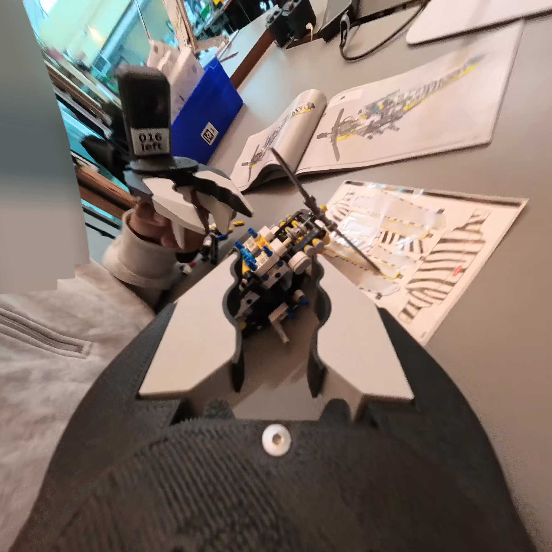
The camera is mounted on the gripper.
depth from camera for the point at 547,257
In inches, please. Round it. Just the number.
5
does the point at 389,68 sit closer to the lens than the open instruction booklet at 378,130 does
nope
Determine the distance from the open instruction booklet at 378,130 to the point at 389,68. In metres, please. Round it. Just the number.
0.11
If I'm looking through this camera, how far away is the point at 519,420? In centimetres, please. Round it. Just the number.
11
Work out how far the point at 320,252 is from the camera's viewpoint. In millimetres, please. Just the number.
224
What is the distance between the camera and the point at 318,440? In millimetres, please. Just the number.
50
